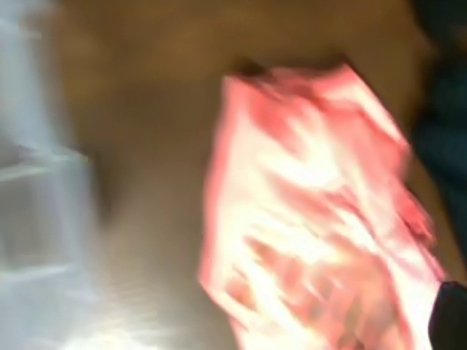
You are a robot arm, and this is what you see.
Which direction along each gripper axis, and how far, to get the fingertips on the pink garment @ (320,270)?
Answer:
right by 2.9 in, down by 4.6 in, forward by 6.2 in
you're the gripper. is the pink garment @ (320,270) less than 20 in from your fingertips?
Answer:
yes
